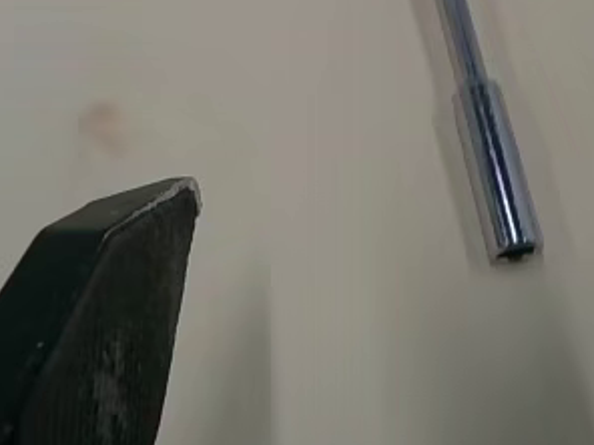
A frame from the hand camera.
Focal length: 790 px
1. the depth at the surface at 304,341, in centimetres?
12.8 cm
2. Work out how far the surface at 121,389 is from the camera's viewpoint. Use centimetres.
7.8 cm
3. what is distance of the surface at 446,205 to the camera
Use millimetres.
136 mm
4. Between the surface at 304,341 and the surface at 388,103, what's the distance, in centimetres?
4.7 cm
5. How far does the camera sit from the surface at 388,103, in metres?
0.145 m
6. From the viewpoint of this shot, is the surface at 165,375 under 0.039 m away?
no
